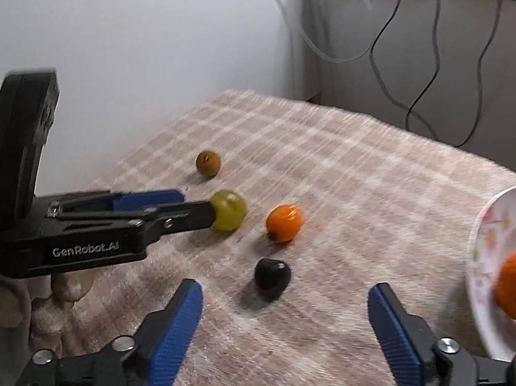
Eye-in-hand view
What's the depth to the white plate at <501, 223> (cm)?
~15.8 centimetres.
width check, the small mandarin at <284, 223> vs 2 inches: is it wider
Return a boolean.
False
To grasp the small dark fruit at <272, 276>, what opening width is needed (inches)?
~0.9 inches.
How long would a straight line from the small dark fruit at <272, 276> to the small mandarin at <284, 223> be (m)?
~0.043 metres.
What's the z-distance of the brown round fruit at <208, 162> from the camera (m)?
~0.276 metres.
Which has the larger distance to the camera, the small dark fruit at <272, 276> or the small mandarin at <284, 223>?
The small mandarin.
